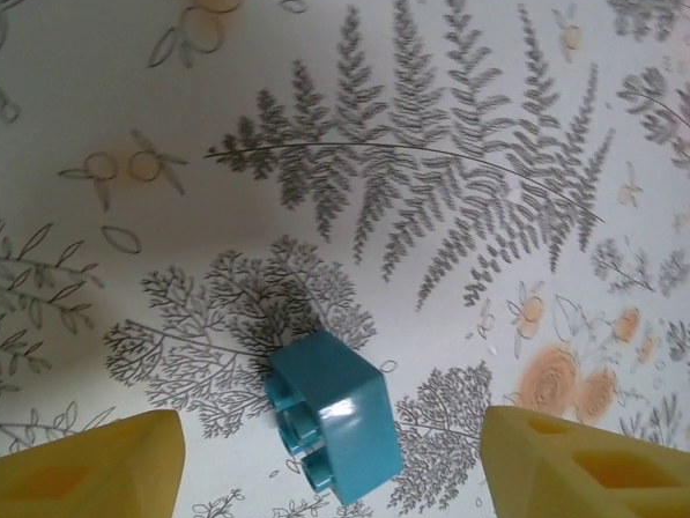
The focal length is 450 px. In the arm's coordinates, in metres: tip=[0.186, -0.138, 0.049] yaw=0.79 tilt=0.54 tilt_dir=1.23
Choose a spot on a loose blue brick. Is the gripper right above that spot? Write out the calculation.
Loose blue brick: at (334, 415)
Where the gripper would land: (304, 399)
Gap right in the image ≈ 0.005 m
Gap up in the image ≈ -0.004 m
Image right, in the arm's axes = (cos(yaw), sin(yaw)) = (cos(0.79), sin(0.79)) = (0.704, 0.710)
Image up, in the arm's axes = (-sin(yaw), cos(yaw)) = (-0.710, 0.704)
Move = gap right × image right + gap up × image up = 0.005 × (0.704, 0.710) + (-0.004) × (-0.710, 0.704) = (0.006, 0.001) m
New position = tip + move = (0.186, -0.138) + (0.006, 0.001) = (0.192, -0.137) m
Distance to move = √(0.006² + 0.001²) = 0.006 m
Lined up (within 0.02 m)? 0.006 < 0.02, so yes
